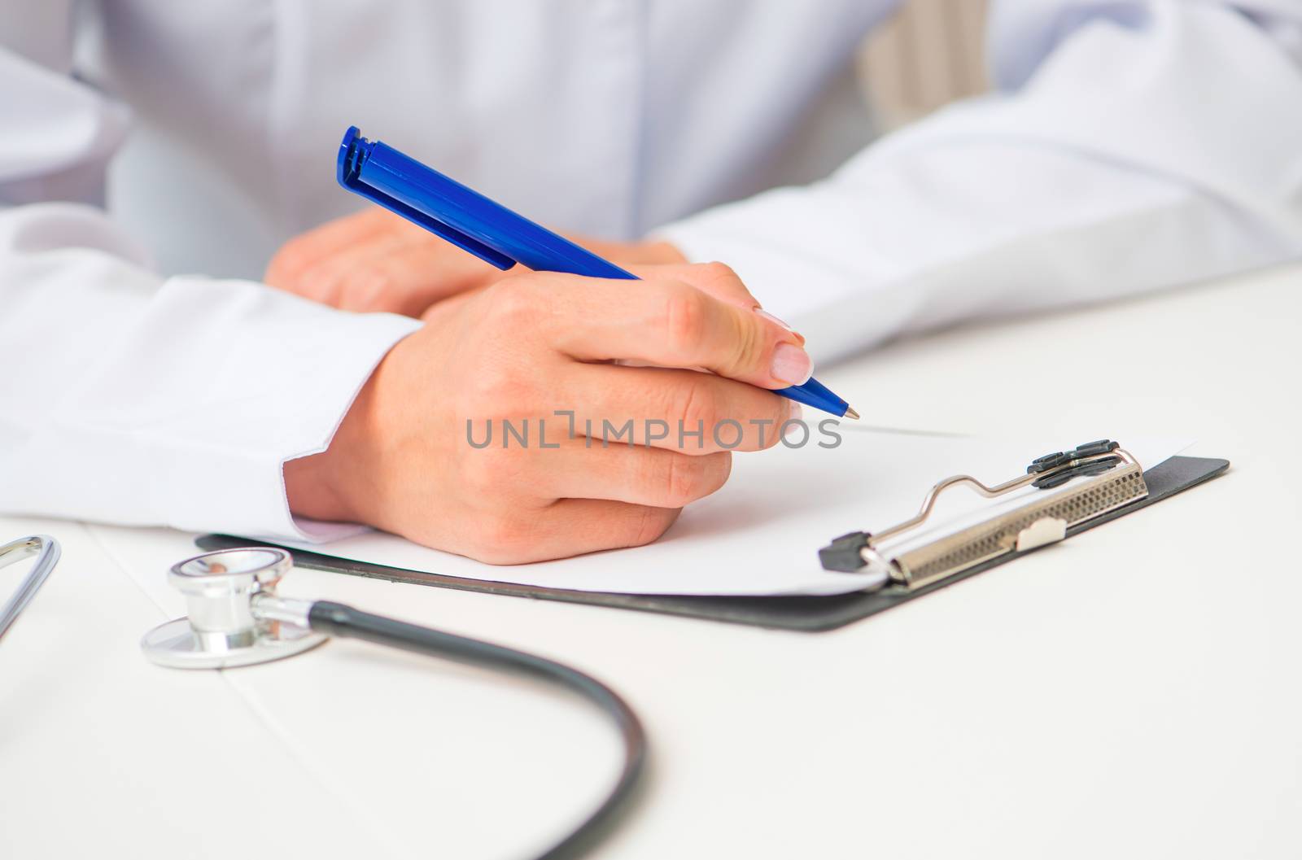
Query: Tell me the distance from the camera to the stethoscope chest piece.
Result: about 15.3 inches
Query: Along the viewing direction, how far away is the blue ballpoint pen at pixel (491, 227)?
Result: about 16.8 inches
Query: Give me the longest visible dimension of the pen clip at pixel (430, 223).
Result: about 2.0 inches
